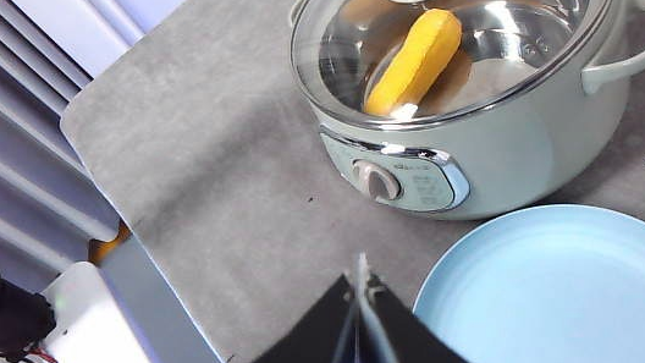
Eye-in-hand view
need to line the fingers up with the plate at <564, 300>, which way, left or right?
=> Right
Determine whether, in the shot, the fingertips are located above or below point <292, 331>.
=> Above
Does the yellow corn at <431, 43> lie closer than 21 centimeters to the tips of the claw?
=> No
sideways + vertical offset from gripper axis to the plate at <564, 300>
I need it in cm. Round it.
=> 14 centimeters right, 14 centimeters down
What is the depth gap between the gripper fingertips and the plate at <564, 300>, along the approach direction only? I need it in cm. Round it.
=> 21 centimeters
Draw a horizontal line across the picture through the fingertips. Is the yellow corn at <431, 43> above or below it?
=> Above
